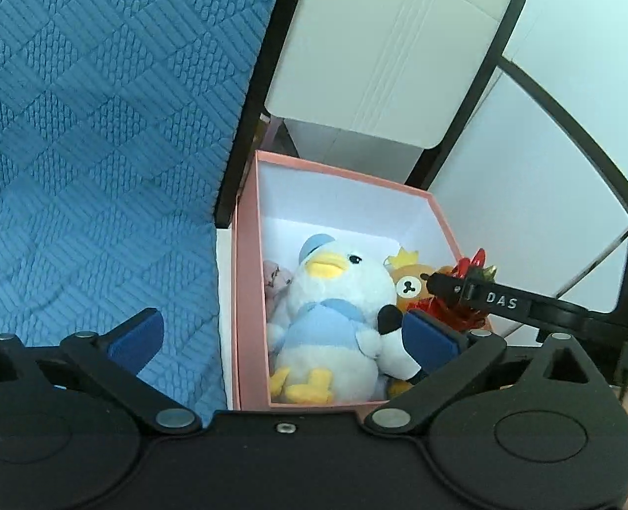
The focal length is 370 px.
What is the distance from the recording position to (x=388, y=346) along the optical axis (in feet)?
1.17

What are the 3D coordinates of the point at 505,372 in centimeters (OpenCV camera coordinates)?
(5.1, 3.2, 8.5)

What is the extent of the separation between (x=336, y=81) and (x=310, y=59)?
0.05m

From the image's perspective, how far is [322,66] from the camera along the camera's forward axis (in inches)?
15.48

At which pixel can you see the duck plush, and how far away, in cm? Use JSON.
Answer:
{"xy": [331, 305], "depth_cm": 38.2}

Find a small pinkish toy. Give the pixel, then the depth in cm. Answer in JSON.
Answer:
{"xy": [276, 279], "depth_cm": 44.3}

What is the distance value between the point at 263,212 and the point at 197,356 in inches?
9.61

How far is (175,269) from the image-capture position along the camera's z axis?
0.44 metres

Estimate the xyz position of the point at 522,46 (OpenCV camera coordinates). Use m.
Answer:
(0.369, -0.344, 0.484)

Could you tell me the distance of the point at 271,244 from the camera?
52.5cm

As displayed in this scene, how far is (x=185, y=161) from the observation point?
42.6cm

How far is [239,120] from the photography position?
1.328 feet

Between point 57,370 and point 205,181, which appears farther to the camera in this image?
point 205,181

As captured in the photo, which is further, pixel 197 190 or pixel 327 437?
pixel 197 190

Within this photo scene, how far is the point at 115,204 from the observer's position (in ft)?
1.46

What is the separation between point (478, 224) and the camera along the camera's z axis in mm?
603

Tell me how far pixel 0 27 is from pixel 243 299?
422 mm

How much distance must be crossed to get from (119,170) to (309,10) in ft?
1.01

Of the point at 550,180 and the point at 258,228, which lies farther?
the point at 550,180
